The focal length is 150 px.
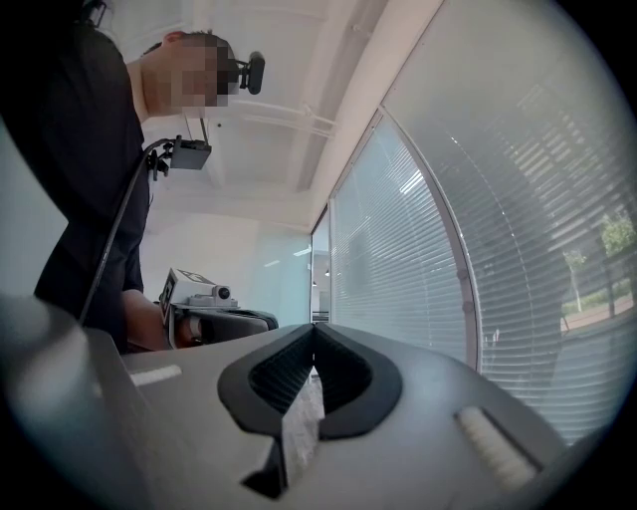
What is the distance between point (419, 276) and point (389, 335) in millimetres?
303

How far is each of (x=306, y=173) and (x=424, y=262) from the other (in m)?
2.318

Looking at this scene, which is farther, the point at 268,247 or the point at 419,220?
the point at 268,247

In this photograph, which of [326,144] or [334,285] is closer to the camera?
[334,285]

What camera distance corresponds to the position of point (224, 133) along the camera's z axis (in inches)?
59.51

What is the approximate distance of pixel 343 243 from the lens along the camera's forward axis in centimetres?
113.4

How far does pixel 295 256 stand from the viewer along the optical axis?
206.5cm

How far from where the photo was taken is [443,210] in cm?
37.5

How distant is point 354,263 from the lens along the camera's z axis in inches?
37.40

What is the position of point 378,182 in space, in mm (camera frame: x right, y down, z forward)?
(349, -377, 757)

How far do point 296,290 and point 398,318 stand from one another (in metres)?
1.528

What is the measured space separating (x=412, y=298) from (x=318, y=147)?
7.129ft

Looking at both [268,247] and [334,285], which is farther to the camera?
[268,247]

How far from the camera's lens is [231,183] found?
7.426 ft

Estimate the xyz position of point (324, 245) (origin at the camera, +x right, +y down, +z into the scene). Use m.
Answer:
(0.135, -0.073, 2.262)

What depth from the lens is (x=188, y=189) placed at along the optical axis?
201.2cm

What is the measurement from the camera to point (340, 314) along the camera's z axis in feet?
3.389
